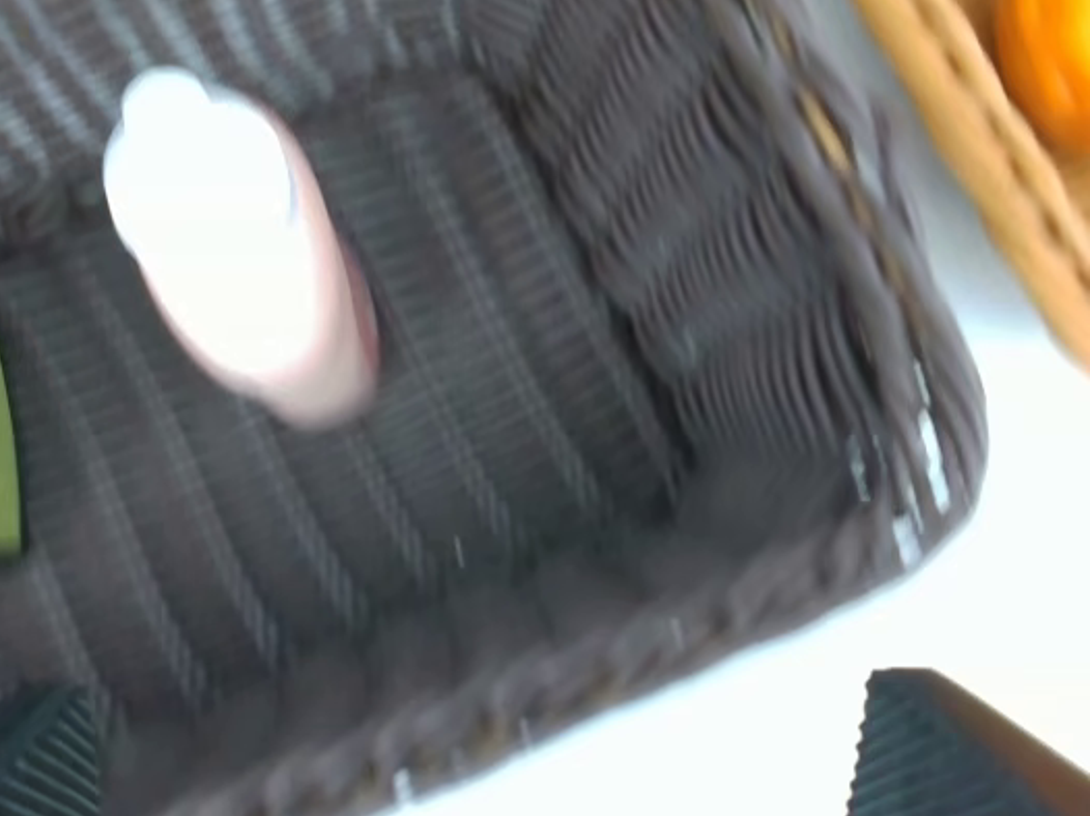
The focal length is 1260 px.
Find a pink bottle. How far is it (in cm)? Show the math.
Location: (216, 206)
Opposite edges: (151, 293), (324, 207)
Apparent size = sqrt((324 - 151)^2 + (293 - 207)^2) = 193 px
Real size ≈ 3.2 cm
Depth = focal length * real size / apparent size = 1260 * 3.2 / 193 = 20.9 cm
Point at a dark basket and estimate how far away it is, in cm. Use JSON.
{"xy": [678, 421], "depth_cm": 29.7}
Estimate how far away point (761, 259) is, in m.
0.24
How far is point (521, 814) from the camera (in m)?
0.30
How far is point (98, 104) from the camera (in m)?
0.30
